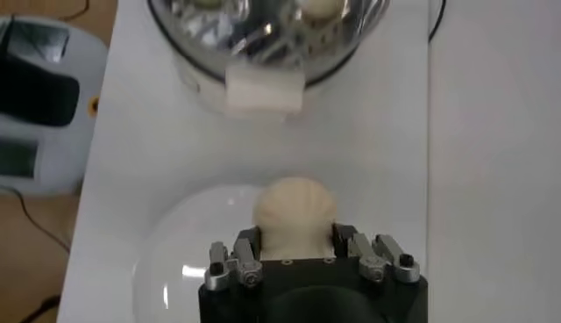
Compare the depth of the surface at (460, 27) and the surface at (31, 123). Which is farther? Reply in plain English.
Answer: That's the surface at (31, 123).
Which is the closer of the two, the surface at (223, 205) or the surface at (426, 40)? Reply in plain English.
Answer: Going with the surface at (223, 205).
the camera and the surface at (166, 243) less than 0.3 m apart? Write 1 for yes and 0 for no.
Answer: 0
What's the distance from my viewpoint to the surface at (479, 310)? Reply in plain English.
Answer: Around 0.42 m.
